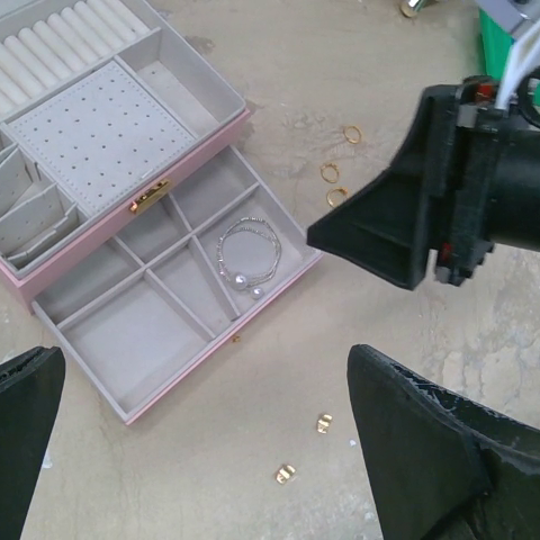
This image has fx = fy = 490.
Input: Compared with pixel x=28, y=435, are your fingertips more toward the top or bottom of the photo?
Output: The fingertips are nearer the top of the photo than pixel x=28, y=435.
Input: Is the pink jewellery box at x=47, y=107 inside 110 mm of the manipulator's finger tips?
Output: no
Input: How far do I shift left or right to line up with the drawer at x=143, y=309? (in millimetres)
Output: Should be 62 mm left.
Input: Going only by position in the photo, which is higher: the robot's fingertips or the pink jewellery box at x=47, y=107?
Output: In the photo, the pink jewellery box at x=47, y=107 appears higher than the robot's fingertips.
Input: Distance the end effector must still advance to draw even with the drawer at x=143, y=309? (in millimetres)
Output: Roughly 163 mm ahead of the tips.
